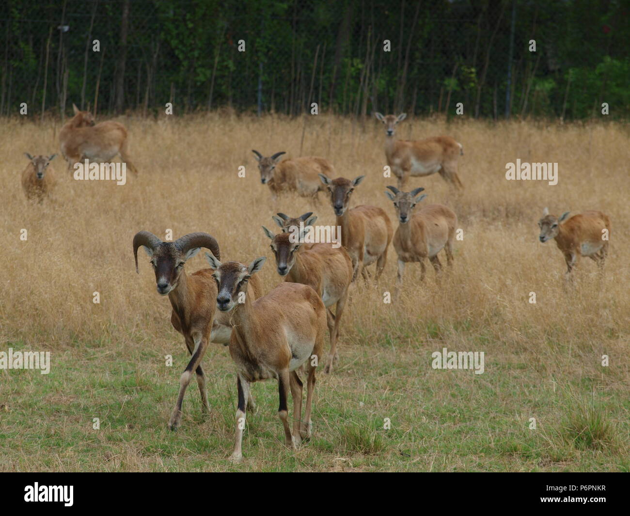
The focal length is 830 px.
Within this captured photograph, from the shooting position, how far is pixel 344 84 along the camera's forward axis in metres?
26.6

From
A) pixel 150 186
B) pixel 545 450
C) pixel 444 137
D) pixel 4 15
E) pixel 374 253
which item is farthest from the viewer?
pixel 4 15

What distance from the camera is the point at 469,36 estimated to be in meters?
26.2

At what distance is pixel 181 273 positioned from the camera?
7.36 meters

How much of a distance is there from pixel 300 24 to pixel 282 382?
68.4 feet

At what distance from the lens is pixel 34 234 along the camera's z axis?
12016 mm

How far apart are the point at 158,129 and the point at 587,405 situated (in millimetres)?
15829

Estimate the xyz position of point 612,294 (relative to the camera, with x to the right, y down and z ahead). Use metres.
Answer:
(3.46, 0.42, 9.71)

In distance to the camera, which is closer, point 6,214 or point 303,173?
point 6,214

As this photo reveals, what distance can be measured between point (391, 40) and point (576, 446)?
20806 millimetres

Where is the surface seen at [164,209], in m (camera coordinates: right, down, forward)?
(-2.49, -0.80, 13.84)

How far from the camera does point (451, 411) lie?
7.58m

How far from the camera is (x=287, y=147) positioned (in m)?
20.0

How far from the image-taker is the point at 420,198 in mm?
11758

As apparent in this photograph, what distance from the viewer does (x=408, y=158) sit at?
1802cm

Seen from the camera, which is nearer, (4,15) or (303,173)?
(303,173)

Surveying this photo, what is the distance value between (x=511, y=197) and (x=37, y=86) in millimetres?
14332

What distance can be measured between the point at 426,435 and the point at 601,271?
16.8 feet

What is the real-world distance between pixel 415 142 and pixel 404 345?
9548 mm

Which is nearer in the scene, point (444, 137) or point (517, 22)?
point (444, 137)

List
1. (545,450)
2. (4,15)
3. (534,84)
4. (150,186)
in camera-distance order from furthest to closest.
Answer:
(534,84)
(4,15)
(150,186)
(545,450)

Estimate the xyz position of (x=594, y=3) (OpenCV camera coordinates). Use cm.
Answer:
(931, -847, 2778)

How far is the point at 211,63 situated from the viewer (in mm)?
25031
